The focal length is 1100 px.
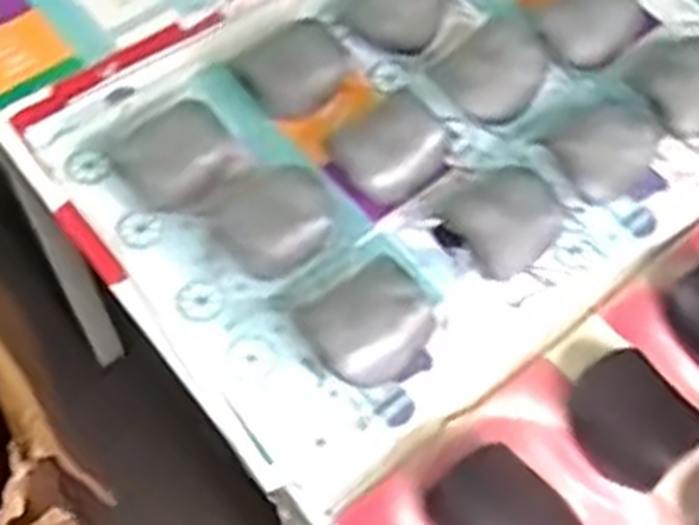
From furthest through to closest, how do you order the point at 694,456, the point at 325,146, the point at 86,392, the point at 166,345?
the point at 86,392
the point at 325,146
the point at 166,345
the point at 694,456

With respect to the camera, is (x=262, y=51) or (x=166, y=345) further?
(x=262, y=51)

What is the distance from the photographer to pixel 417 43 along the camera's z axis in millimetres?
1009

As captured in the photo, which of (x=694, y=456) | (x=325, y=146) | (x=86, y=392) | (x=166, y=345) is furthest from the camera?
(x=86, y=392)

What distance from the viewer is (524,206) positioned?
89.8 cm

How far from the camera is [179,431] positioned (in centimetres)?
166.5

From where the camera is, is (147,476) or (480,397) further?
(147,476)

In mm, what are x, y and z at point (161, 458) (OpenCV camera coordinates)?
(-282, 293, 1667)

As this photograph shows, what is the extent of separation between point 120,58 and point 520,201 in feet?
1.270

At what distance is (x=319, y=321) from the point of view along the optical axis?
2.681ft

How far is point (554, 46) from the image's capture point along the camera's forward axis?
0.968 meters

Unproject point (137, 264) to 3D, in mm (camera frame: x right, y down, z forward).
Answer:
(-168, 1, 880)

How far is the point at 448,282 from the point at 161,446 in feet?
2.979

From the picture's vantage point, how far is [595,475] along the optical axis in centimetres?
78.1

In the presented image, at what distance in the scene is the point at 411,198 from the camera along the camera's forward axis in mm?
913

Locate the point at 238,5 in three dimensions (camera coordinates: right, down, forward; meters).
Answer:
(-0.106, -0.246, 1.048)

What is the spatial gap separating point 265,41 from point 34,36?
215mm

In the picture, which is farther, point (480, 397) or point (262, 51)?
point (262, 51)

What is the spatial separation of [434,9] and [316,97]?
150 mm

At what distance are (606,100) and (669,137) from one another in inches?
2.47

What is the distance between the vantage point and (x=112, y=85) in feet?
3.222

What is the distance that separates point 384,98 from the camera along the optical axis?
37.68 inches

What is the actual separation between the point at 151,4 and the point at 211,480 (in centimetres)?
85.8
